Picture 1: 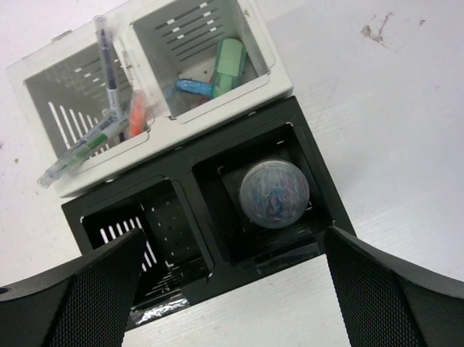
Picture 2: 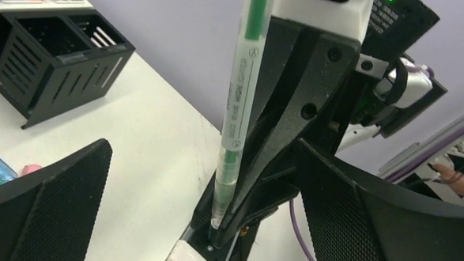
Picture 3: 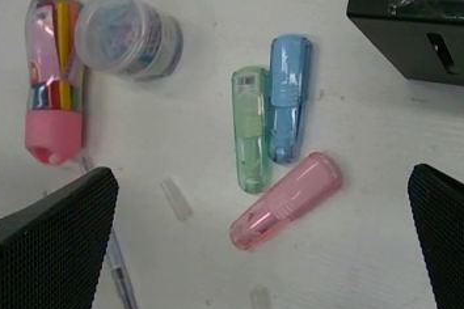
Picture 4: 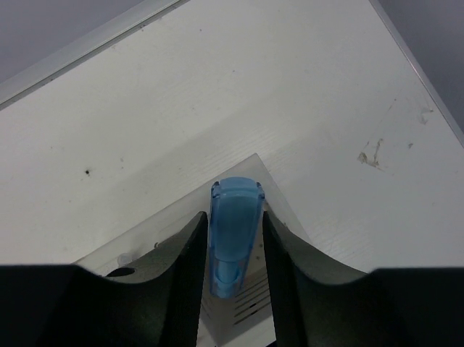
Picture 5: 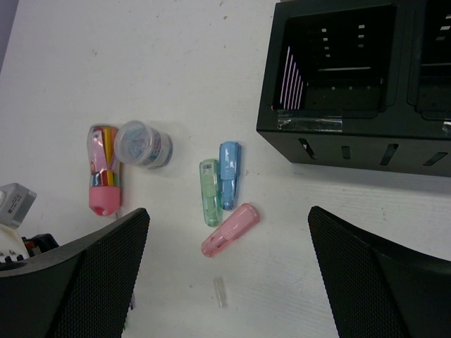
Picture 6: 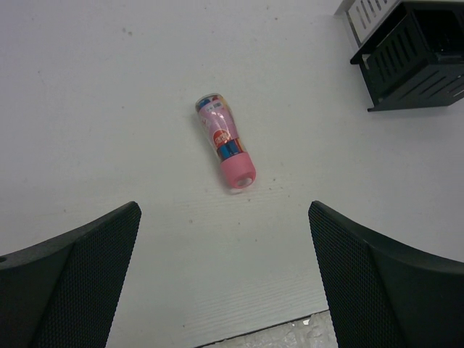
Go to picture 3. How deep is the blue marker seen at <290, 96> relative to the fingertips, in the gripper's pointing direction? 0.136 m
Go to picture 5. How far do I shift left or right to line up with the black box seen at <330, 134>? 0.070 m to the right
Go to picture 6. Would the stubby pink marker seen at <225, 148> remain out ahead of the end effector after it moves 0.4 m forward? No
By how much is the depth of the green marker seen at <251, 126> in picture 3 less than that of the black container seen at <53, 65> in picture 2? 0.052 m
